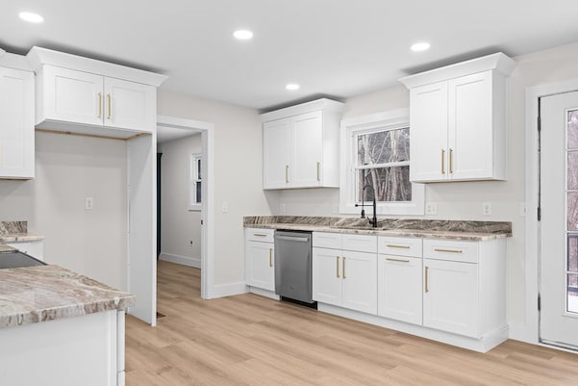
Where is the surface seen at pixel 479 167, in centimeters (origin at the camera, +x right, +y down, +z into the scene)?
(159, -22, 346)

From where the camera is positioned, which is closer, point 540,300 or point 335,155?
point 540,300

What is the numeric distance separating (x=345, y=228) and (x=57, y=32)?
312 cm

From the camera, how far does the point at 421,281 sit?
3.53 meters

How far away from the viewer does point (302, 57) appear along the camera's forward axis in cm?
363

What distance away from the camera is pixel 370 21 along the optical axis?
2926 mm

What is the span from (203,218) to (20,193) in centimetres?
194

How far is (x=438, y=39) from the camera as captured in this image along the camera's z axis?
323 centimetres

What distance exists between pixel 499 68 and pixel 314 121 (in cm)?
205

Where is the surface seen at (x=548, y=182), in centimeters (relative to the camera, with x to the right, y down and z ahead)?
(210, -9, 334)

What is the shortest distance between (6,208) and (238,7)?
267 centimetres

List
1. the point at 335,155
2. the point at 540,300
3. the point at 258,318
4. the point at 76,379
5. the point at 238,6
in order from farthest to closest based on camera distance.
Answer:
the point at 335,155, the point at 258,318, the point at 540,300, the point at 238,6, the point at 76,379

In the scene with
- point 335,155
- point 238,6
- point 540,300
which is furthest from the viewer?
point 335,155

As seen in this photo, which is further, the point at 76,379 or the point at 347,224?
the point at 347,224

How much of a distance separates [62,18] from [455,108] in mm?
3156

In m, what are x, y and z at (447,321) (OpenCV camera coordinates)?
(1.29, 1.05, 3.36)

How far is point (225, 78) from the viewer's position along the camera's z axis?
13.8ft

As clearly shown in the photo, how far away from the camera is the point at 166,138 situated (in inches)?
309

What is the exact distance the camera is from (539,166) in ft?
11.1

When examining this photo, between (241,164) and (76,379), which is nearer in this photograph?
(76,379)

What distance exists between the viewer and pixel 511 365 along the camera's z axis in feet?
9.64

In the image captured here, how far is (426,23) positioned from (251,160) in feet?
9.82

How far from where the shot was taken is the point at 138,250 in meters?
4.13
